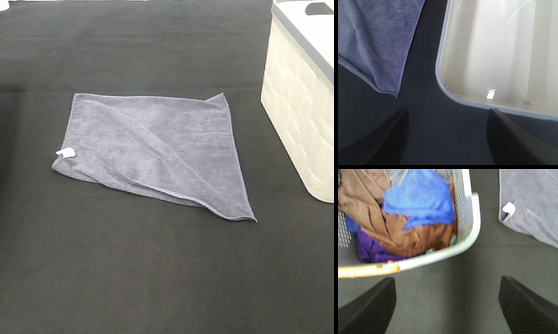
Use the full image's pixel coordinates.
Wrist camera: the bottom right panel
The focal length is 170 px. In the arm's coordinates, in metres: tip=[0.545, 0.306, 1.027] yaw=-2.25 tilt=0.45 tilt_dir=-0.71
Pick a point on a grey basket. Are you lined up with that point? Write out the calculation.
Grey basket: at (474, 220)
Going straight down, the gripper lands at: (442, 267)
Error right in the image ≈ 0.039 m
Error up in the image ≈ 0.074 m
Image right, in the arm's axes = (cos(yaw), sin(yaw)) = (cos(-2.25), sin(-2.25)) = (-0.628, -0.778)
Image up, in the arm's axes = (-sin(yaw), cos(yaw)) = (0.778, -0.628)
Move = error right × image right + error up × image up = 0.039 × (-0.628, -0.778) + 0.074 × (0.778, -0.628) = (0.033, -0.077) m
Target = tip + move = (0.545, 0.306) + (0.033, -0.077) = (0.578, 0.229) m
Distance to move = √(0.033² + (-0.077)²) = 0.084 m
Lined up (within 0.02 m)? 0.084 ≥ 0.02, so no
